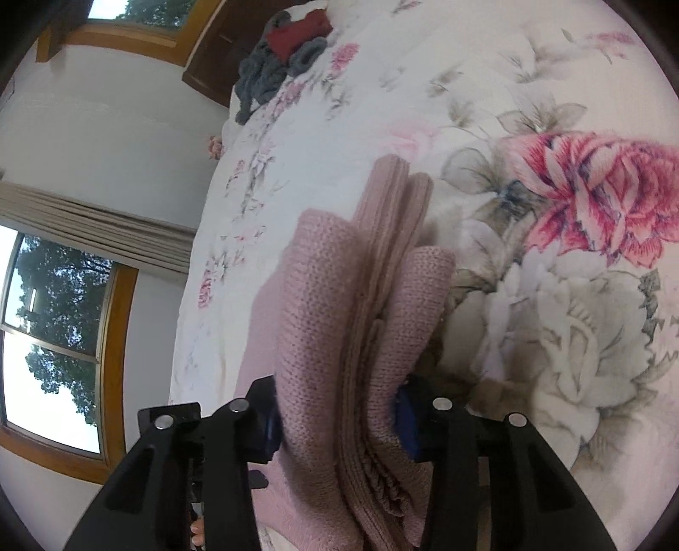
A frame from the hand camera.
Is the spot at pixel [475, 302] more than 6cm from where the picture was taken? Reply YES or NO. YES
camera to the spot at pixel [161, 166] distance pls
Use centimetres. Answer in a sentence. The depth of the spot at pixel [161, 166] is 132.5cm.
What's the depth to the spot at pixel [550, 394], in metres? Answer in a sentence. The range from the camera to the spot at pixel [550, 394] is 0.084m.
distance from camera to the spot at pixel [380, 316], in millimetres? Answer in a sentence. The spot at pixel [380, 316] has a depth from the camera of 93mm.
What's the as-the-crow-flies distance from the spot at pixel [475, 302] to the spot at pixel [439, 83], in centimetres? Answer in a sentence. The spot at pixel [475, 302] and the spot at pixel [439, 83] are 21.4cm apart.
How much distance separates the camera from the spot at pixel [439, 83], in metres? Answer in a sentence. In camera coordinates, the spot at pixel [439, 83] has a depth of 0.180m.
